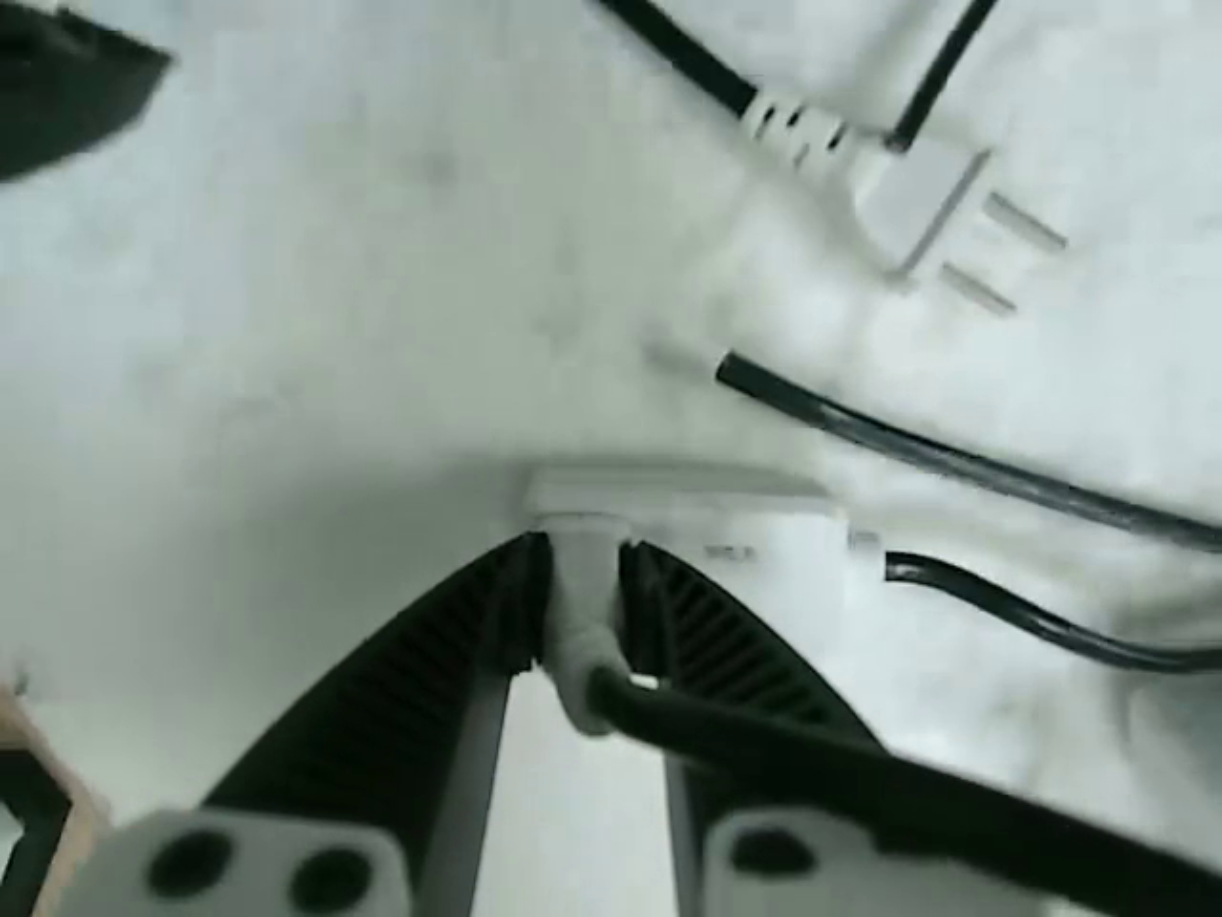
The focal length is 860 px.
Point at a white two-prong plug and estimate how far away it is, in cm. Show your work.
Location: (909, 205)
Opposite edges: (878, 265), (918, 138)
Size in pixels = √((918 − 878)² + (265 − 138)²) = 133 px
True size ≈ 2.1 cm
Depth = focal length × true size ÷ size in pixels = 860 × 2.1 ÷ 133 = 13.6 cm
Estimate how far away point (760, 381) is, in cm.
13.6
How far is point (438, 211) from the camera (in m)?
0.14
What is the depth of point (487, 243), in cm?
14.0
